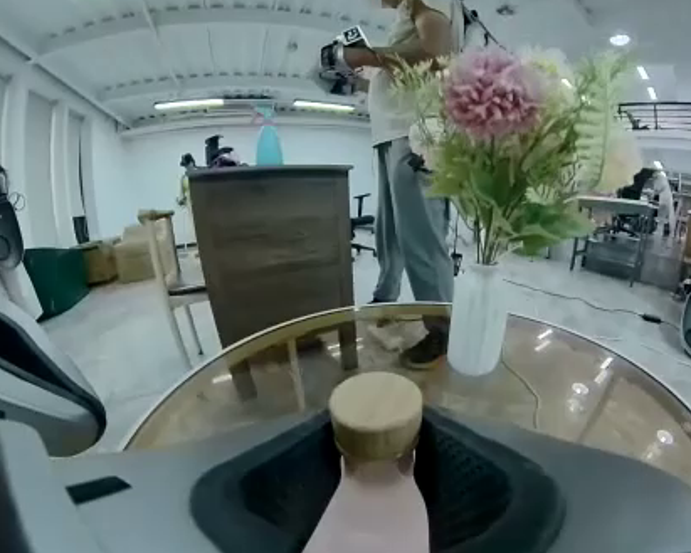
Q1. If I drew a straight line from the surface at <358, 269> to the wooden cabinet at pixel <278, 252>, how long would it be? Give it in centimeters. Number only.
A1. 167.5

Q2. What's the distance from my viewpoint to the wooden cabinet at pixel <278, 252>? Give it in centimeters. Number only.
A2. 75.9

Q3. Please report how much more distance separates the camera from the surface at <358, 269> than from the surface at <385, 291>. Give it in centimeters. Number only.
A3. 113.5

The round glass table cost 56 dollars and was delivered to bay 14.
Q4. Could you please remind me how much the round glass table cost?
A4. The round glass table cost 56 dollars.

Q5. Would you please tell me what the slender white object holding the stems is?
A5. It is a vase.

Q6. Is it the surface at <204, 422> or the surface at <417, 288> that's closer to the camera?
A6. surface at <204, 422>

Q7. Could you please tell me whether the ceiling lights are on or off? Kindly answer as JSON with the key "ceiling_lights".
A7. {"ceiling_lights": "on"}

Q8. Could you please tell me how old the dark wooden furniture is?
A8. I'm sorry, but I can't tell its age from the photo.

